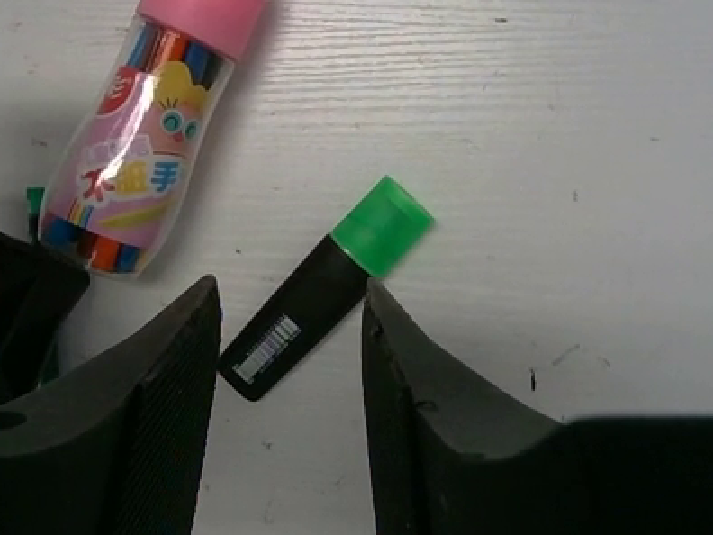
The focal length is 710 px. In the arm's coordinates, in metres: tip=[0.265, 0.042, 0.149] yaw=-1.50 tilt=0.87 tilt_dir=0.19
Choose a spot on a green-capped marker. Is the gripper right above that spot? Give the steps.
Green-capped marker: pixel (388, 222)
Going straight down, the gripper lands at: (351, 252)
Gap right in the image: about 0.014 m
Gap up in the image: about 0.011 m
Image right, in the arm's axes = (cos(yaw), sin(yaw)) = (cos(-1.50), sin(-1.50)) = (0.071, -0.997)
Image up, in the arm's axes = (-sin(yaw), cos(yaw)) = (0.997, 0.071)
Move = gap right * image right + gap up * image up = 0.014 * (0.071, -0.997) + 0.011 * (0.997, 0.071) = (0.012, -0.013) m
New position = tip + move = (0.265, 0.042) + (0.012, -0.013) = (0.277, 0.029) m
Distance to move = sqrt(0.012^2 + (-0.013)^2) = 0.018 m
Lined up (within 0.02 m)? 0.018 < 0.02, so yes
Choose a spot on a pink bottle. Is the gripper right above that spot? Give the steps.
Pink bottle: pixel (112, 200)
Going straight down, the gripper lands at: (351, 252)
Gap right in the image: about -0.084 m
Gap up in the image: about 0.019 m
Image right, in the arm's axes = (cos(yaw), sin(yaw)) = (cos(-1.50), sin(-1.50)) = (0.071, -0.997)
Image up, in the arm's axes = (-sin(yaw), cos(yaw)) = (0.997, 0.071)
Move = gap right * image right + gap up * image up = -0.084 * (0.071, -0.997) + 0.019 * (0.997, 0.071) = (0.013, 0.085) m
New position = tip + move = (0.265, 0.042) + (0.013, 0.085) = (0.278, 0.127) m
Distance to move = sqrt(0.013^2 + 0.085^2) = 0.086 m
Lined up (within 0.02 m)? 0.086 >= 0.02, so no
